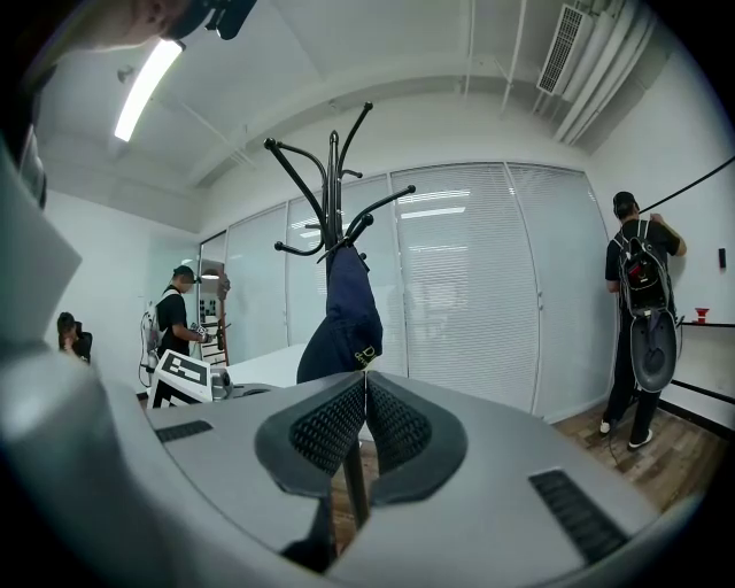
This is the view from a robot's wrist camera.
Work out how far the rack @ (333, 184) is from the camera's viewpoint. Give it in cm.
38.1cm
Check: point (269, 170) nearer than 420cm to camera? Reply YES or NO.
YES
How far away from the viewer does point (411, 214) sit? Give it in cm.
136.1cm
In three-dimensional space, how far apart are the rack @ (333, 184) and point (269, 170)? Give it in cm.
234.0cm
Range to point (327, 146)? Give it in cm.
161.3cm
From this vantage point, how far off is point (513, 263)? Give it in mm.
1114mm
